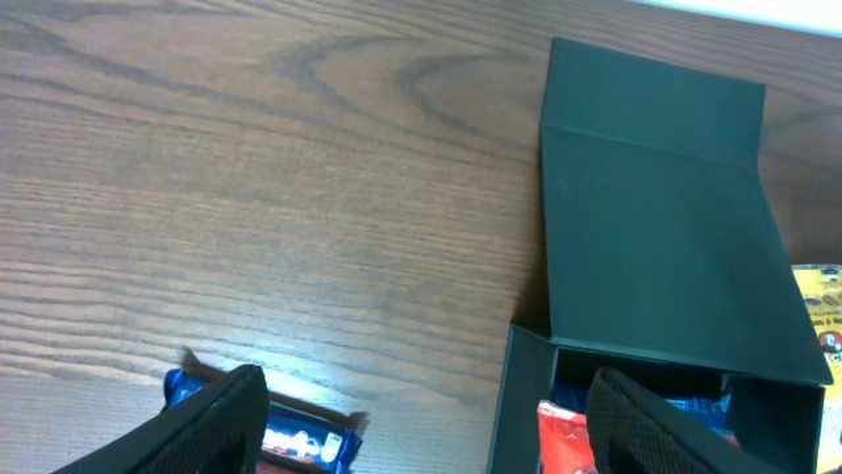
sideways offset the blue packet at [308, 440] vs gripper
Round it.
8 centimeters left
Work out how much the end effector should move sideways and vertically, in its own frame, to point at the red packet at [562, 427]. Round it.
8 centimeters right, 14 centimeters down
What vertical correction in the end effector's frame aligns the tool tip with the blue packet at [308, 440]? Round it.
19 centimeters down
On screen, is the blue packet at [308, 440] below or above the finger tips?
below
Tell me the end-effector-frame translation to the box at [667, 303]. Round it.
16 centimeters right, 9 centimeters down, 17 centimeters forward
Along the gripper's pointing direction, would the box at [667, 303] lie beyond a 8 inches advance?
no
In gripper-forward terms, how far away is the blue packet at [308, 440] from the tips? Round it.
roughly 14 centimeters
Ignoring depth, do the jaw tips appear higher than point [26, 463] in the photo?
yes
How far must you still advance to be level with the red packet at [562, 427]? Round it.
roughly 11 centimeters
